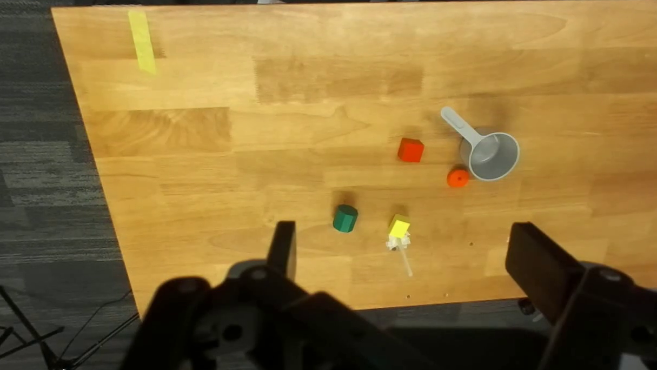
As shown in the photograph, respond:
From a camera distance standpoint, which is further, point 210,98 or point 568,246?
point 568,246

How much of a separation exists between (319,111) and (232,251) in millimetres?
317

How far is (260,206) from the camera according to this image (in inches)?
28.42

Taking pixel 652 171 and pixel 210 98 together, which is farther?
pixel 652 171

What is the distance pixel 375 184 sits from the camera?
28.62 inches

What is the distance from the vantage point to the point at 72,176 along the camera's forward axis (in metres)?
1.43

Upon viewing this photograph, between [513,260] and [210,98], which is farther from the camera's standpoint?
[210,98]

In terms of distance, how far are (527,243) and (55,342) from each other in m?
2.14

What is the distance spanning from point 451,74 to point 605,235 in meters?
0.51

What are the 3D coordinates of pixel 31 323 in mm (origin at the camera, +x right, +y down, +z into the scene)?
(-1258, 586, 1671)

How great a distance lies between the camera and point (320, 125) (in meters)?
0.67

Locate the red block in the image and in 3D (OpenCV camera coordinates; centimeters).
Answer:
[411,150], at (14.1, -5.8, 67.4)

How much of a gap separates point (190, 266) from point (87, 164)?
0.91 meters

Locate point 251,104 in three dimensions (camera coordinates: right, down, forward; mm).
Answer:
(-124, -131, 642)

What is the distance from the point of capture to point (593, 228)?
822 millimetres

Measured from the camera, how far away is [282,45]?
1.999 ft

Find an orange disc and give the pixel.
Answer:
(458, 178)

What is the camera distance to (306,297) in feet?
0.32

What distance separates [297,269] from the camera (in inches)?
31.12
